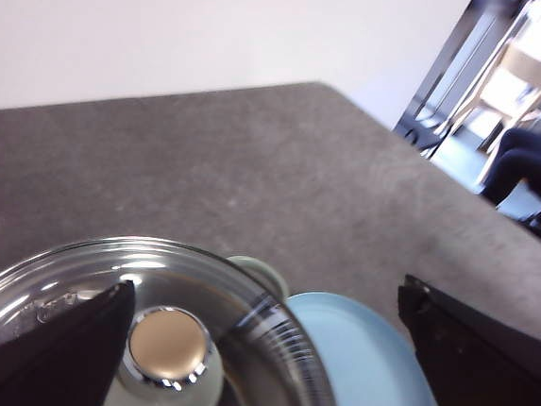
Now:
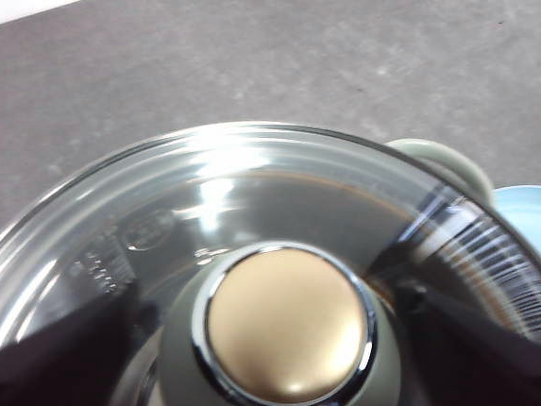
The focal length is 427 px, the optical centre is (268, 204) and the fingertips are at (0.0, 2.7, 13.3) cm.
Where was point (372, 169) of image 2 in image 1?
[223, 276]
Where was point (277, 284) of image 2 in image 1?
[165, 328]
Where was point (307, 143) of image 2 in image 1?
[180, 254]
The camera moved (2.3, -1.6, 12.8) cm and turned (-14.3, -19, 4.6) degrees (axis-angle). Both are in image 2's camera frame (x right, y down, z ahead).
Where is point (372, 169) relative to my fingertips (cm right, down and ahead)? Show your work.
In image 1: (223, 276)
Lens distortion: small, but the shift is too small to rely on once the turn is undone
Depth ≈ 18.0 cm
Right of the camera = (x - centre x) · depth / focal length = (372 - 268) · 18.0 / 427 = 4.4 cm
Down from the camera = (y - centre y) · depth / focal length = (169 - 204) · 18.0 / 427 = -1.5 cm
Offset = (right, down, depth) - fingertips = (4.4, -1.5, 18.0) - (0.0, 2.7, 13.3) = (4.4, -4.2, 4.7) cm
Would the fingertips close on that exact spot? no
